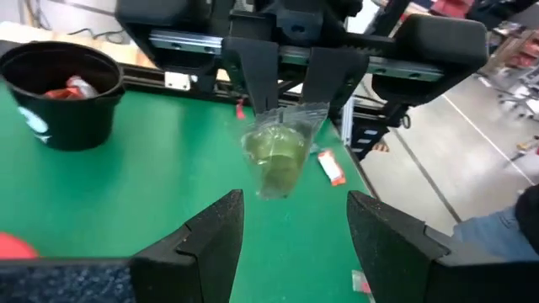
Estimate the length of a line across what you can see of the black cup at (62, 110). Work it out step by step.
Actual size ≈ 16.7 cm
Opposite edges: (62, 42), (62, 149)
Size in pixels = 149 - 42 = 107 px
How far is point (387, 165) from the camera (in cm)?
228.4
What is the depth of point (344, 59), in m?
0.135
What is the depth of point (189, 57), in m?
0.190
